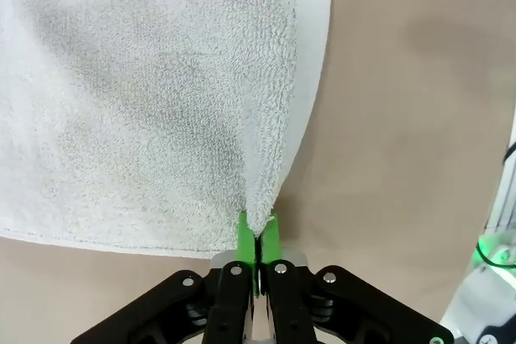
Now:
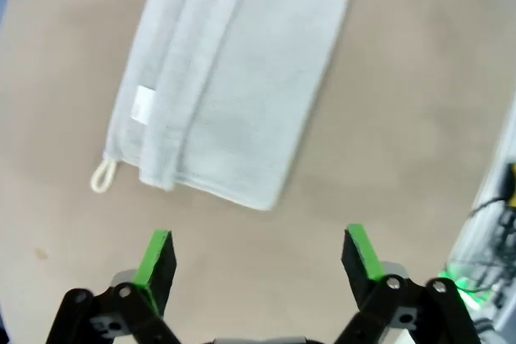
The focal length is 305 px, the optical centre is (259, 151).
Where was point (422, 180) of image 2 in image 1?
[378, 158]
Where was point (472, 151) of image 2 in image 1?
[474, 78]
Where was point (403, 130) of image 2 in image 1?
[302, 71]
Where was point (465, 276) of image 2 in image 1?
[505, 244]
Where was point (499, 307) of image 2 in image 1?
out of view
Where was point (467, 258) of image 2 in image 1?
[503, 221]
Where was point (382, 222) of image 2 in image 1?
[317, 248]
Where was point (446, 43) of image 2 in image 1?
out of view
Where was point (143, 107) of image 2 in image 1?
out of view
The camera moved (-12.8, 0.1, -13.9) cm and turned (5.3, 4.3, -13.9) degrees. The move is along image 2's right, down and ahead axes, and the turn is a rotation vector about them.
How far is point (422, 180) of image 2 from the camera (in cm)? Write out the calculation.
Match in image 1: (378, 158)
Lens distortion: too large to triangulate
Estimated depth ≈ 29.7 cm
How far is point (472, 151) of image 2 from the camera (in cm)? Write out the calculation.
Match in image 1: (474, 78)
Lens distortion: too large to triangulate
Estimated depth ≈ 29.4 cm
